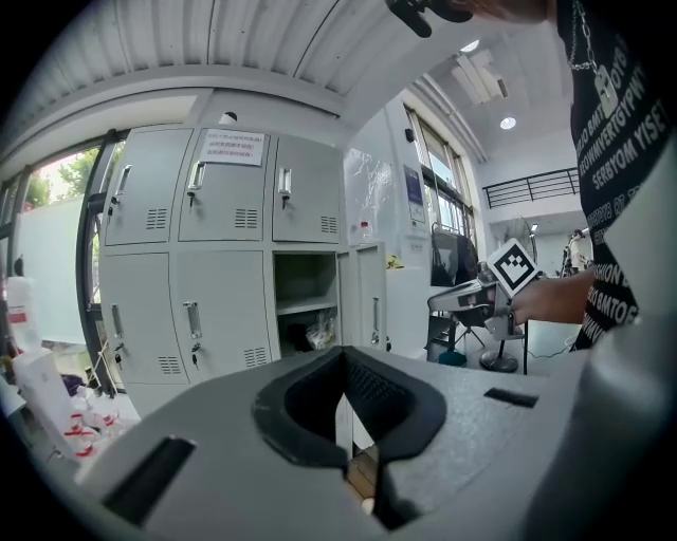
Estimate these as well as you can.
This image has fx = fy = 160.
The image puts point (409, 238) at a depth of 62 inches.
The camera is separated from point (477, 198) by 138 inches.
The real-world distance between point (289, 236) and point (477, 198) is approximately 212 inches.
